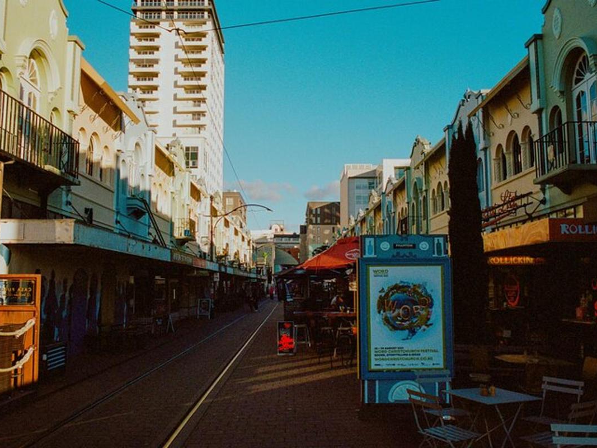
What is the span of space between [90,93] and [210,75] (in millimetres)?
56802

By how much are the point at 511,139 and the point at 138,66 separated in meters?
62.3

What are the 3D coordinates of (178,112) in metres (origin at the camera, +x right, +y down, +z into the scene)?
(-15.49, -14.29, 70.56)

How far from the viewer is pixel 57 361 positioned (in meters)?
11.5

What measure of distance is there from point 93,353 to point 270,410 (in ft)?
30.6

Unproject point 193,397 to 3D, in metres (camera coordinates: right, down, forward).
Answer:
(-1.84, 3.05, 9.62)

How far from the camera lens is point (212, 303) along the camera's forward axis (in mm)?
34091

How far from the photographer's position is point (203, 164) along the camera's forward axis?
62.7 m

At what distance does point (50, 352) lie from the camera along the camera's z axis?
11.1 metres

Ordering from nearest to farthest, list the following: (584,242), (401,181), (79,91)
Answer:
(584,242), (79,91), (401,181)

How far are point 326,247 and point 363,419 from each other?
1426 inches

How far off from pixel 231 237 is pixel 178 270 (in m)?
34.4

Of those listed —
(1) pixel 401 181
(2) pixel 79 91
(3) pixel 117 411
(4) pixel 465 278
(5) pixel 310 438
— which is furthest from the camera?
(1) pixel 401 181

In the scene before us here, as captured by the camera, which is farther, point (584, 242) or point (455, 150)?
point (455, 150)

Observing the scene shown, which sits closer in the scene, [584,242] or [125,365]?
[584,242]

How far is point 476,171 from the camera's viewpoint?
13.8 m

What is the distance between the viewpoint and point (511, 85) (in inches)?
654

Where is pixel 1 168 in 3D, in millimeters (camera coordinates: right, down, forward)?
(-6405, -1190, 11744)

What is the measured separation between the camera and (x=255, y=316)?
120ft

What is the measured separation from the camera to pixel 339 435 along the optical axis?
718 cm

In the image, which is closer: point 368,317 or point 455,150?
point 368,317

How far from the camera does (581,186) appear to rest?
1264cm

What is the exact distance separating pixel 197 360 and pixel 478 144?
12160 millimetres
